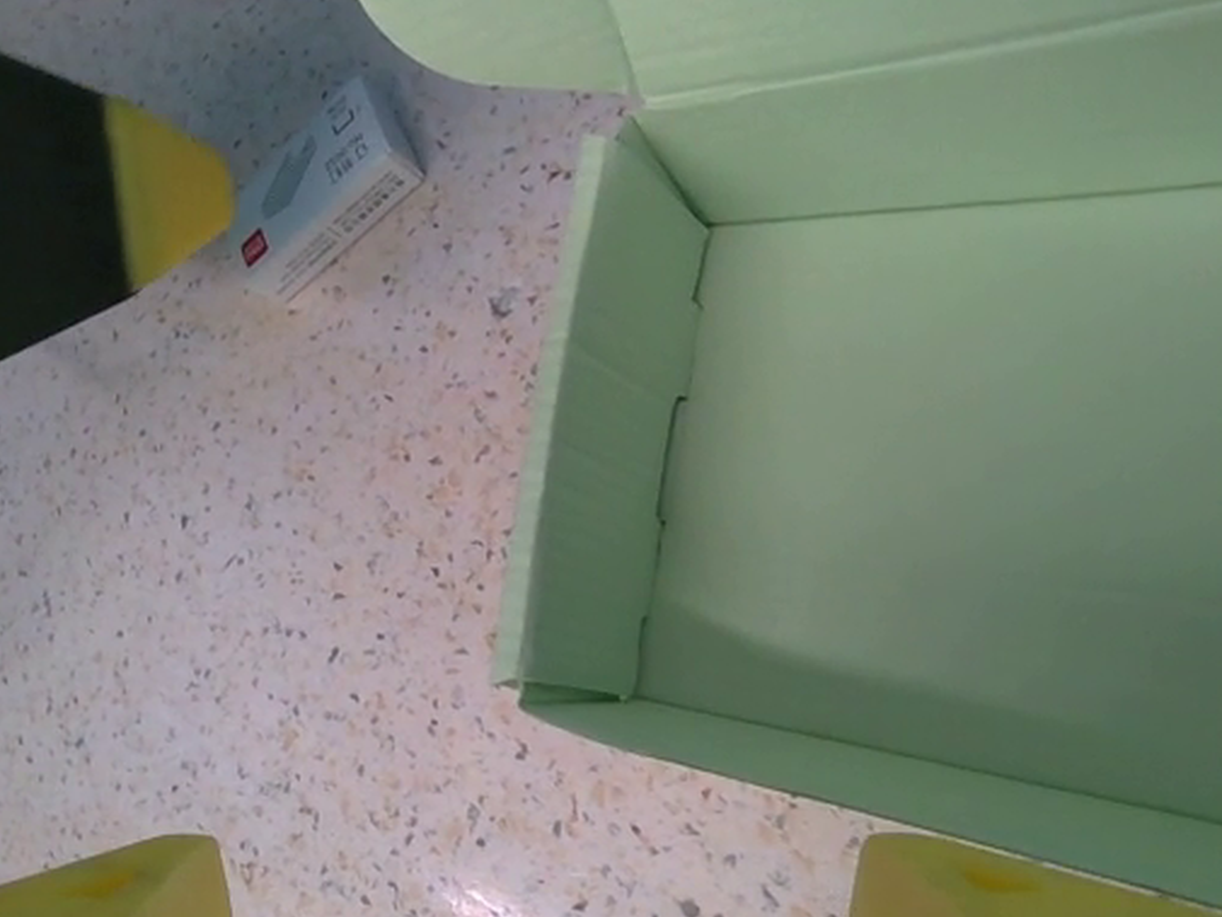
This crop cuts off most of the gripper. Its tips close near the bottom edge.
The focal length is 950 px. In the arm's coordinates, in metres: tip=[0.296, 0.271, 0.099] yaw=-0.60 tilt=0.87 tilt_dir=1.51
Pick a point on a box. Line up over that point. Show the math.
Box: at (339, 175)
Going straight down, the gripper lands at: (798, 836)
Error right in the image: about -0.099 m
Error up in the image: about 0.159 m
Image right, in the arm's axes = (cos(yaw), sin(yaw)) = (cos(-0.60), sin(-0.60)) = (0.825, -0.565)
Image up, in the arm's axes = (-sin(yaw), cos(yaw)) = (0.565, 0.825)
Move = error right * image right + error up * image up = -0.099 * (0.825, -0.565) + 0.159 * (0.565, 0.825) = (0.008, 0.187) m
Goal = tip + move = (0.296, 0.271) + (0.008, 0.187) = (0.304, 0.458) m
Length of the move = sqrt(0.008^2 + 0.187^2) = 0.187 m
Lined up already (within 0.02 m)? 0.187 >= 0.02, so no
